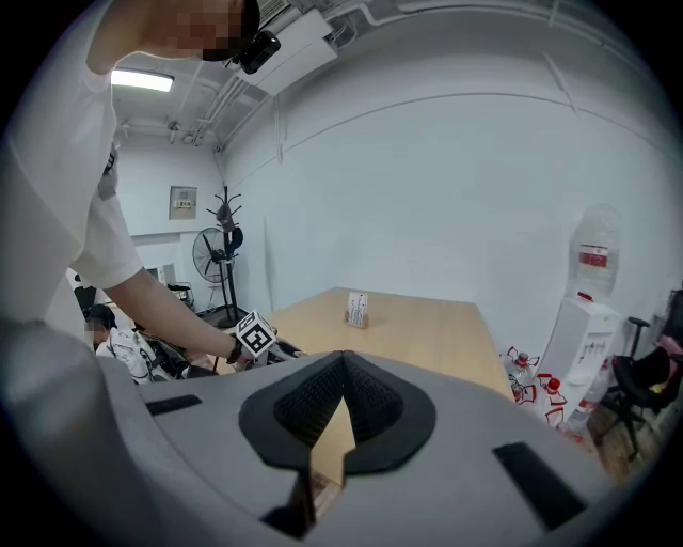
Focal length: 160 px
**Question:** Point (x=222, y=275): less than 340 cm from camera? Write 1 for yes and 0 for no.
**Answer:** 1

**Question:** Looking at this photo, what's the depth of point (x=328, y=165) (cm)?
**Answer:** 121.2 cm

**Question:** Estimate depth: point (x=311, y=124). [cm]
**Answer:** 123.1 cm

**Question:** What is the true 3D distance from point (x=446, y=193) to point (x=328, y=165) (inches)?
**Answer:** 37.3 in

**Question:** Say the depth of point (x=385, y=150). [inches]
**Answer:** 37.6 in

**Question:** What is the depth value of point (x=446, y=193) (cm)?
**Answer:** 82.4 cm

